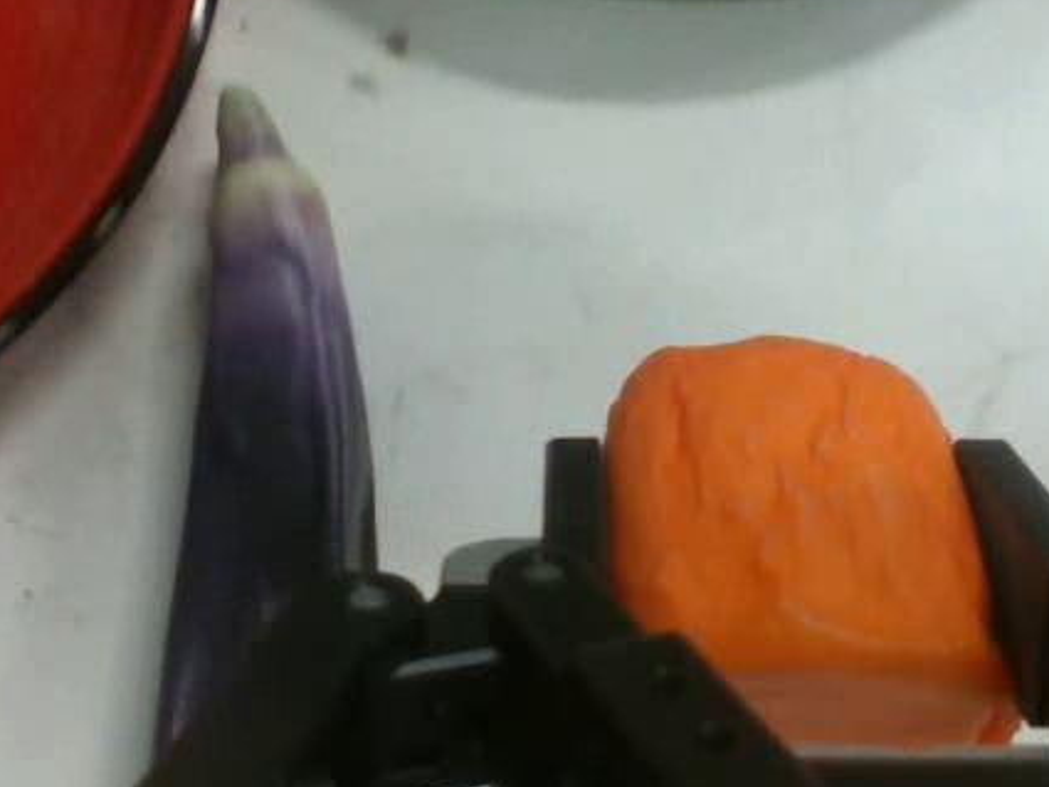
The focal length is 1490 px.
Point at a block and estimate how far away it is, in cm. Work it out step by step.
Location: (791, 509)
Edge pixels: (610, 550), (975, 536)
Apparent size = √((975 - 610)² + (550 - 536)²) = 365 px
Actual size ≈ 3.9 cm
Depth = focal length × actual size / apparent size = 1490 × 3.9 / 365 = 15.9 cm
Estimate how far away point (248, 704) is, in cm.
11.4
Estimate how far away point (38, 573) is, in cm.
28.0
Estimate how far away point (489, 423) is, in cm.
28.6
